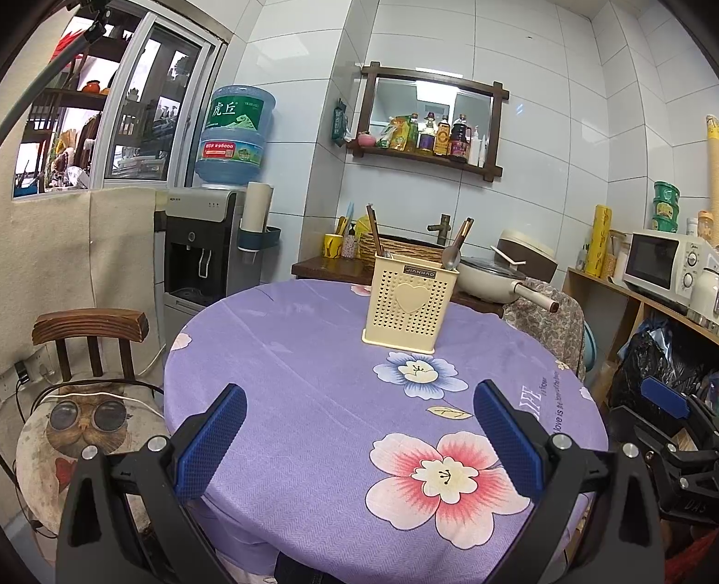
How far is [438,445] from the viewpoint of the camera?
26.8 cm

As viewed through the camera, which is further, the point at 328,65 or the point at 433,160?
the point at 433,160

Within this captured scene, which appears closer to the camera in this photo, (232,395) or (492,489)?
(232,395)

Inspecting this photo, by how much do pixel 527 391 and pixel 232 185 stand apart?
1.07m

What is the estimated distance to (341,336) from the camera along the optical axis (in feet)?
1.64

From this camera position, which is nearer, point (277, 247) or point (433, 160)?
point (277, 247)

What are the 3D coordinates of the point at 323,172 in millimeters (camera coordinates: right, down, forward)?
(-157, -518, 1145)

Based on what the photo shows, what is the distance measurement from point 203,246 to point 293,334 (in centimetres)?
62.8

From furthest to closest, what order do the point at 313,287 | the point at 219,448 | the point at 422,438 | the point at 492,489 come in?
the point at 313,287 > the point at 422,438 > the point at 492,489 > the point at 219,448

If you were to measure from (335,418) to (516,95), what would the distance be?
1.67 metres

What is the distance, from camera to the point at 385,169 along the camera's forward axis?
1342 mm

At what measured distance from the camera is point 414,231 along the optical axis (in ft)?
4.53

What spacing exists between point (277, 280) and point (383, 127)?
948mm

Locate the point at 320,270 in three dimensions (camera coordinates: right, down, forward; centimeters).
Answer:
(-14.5, -7.9, 103.1)

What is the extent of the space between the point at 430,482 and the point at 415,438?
0.211 ft

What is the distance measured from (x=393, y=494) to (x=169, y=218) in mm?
1106

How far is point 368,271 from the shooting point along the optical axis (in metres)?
1.13

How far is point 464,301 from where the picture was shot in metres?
0.94

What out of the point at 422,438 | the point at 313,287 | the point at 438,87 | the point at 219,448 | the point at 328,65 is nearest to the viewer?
the point at 219,448

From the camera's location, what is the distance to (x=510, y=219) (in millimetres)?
1260

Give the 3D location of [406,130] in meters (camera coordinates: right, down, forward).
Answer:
(0.225, -0.783, 1.190)

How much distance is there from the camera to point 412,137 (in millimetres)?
1204

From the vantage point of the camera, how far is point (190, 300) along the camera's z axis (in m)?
0.93
